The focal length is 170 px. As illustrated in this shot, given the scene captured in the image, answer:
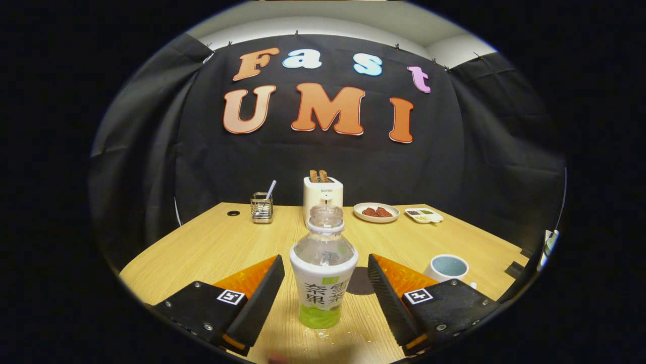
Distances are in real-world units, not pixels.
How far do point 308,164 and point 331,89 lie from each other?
427mm

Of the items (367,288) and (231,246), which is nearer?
(367,288)

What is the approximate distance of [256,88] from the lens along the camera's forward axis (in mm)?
590

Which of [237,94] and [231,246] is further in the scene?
[237,94]

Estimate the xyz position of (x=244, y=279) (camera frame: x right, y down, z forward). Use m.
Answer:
(-0.061, 0.076, 0.091)

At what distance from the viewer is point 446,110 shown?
2.454 feet

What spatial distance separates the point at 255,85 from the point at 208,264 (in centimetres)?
83.1

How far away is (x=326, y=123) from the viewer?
0.673 metres

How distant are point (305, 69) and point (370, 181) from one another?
724 millimetres

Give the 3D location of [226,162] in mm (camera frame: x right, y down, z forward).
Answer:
(-466, -137, 648)

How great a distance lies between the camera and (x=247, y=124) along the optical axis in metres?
0.626

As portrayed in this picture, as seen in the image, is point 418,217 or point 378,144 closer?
point 418,217

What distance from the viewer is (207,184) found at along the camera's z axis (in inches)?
25.64

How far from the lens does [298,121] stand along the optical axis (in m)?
0.654

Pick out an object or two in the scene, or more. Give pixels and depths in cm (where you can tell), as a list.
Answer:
- white toaster (323, 196): 46.1 cm
- dark round coaster (361, 281): 26.3 cm
- wire holder (261, 207)
- small white dish (424, 216): 56.9 cm
- wooden table (212, 247): 31.4 cm
- clear plastic bottle (323, 270)

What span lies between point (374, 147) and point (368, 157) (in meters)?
0.067

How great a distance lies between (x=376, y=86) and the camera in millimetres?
667

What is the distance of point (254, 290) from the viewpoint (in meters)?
0.081
